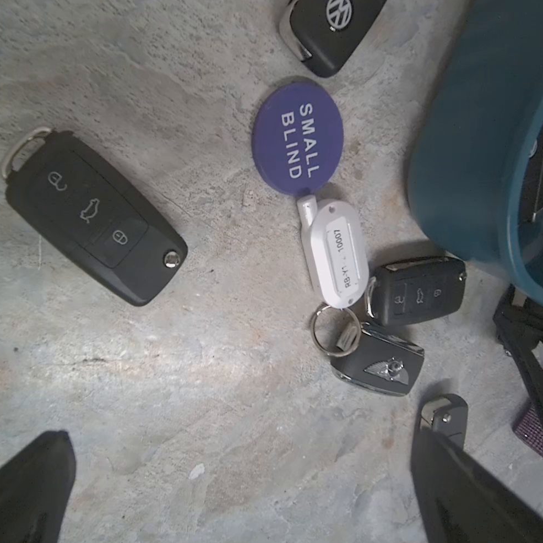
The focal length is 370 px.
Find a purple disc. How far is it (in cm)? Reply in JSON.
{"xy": [297, 135], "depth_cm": 16.6}
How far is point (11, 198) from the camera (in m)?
0.120
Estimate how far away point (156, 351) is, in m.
0.166
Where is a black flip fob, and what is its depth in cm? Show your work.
Position in the image: (69, 193)
Endpoints: (60, 250), (123, 176)
Size in the image = √((123 - 60)² + (250 - 176)²) = 97 px
Actual size ≈ 3.2 cm
Depth = focal length · actual size / size in the image = 370 · 3.2 / 97 = 12.2 cm
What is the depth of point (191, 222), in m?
0.159
